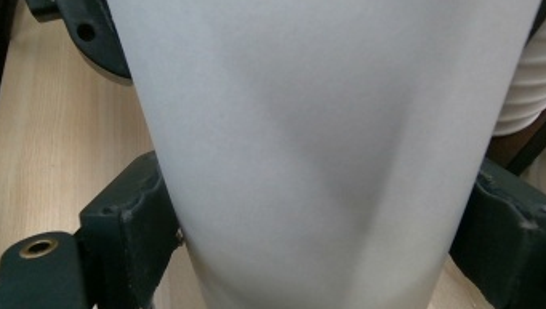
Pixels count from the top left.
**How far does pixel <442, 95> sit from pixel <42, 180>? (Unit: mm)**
250 mm.

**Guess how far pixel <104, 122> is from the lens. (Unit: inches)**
9.7 in.

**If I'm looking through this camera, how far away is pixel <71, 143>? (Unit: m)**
0.239 m.

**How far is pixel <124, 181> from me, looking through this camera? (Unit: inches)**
3.1 in.

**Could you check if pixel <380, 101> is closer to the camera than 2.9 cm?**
No.

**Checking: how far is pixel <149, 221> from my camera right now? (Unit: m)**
0.074 m.

